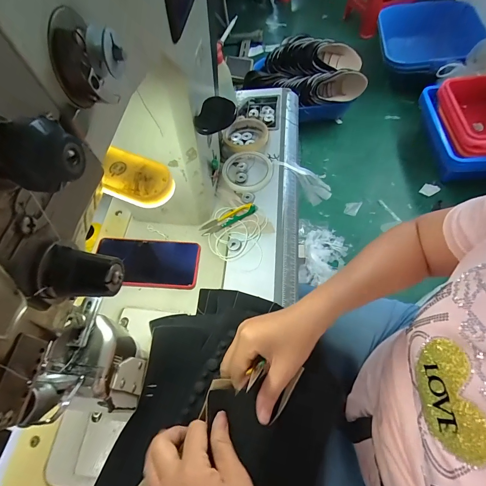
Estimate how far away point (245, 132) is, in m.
0.59
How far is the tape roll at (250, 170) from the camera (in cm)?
55.6
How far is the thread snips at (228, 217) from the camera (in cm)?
50.5
